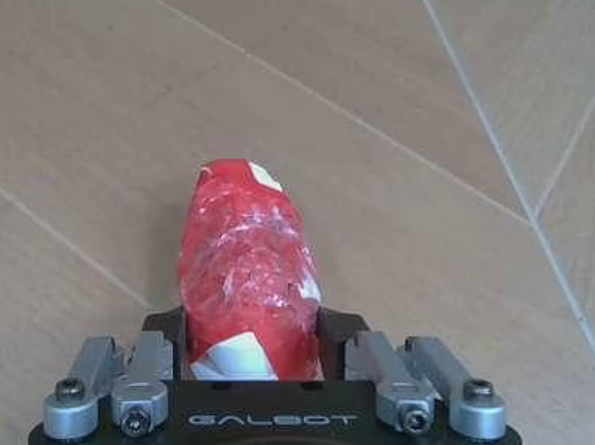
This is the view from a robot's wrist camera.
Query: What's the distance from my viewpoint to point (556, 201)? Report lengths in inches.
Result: Approximately 11.9 in.
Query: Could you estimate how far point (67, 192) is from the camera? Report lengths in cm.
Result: Roughly 25.1 cm.
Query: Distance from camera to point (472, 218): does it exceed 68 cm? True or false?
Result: False
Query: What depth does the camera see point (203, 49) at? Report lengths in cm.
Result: Point (203, 49) sits about 31.0 cm away.
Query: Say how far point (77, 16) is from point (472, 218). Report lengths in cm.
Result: 22.2 cm
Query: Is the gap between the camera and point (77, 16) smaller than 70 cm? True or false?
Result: True
